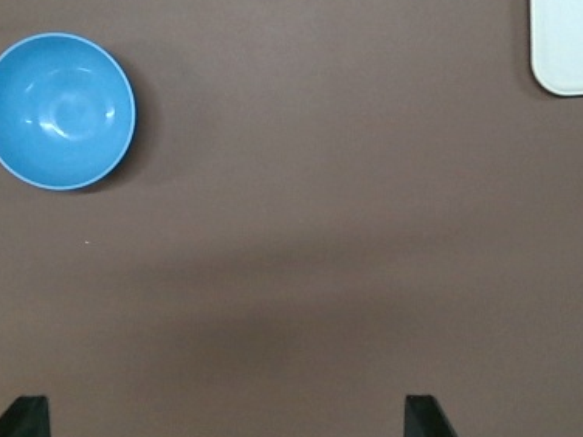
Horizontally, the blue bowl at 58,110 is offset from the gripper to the left.
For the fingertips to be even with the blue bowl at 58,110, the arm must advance 39.5 cm.
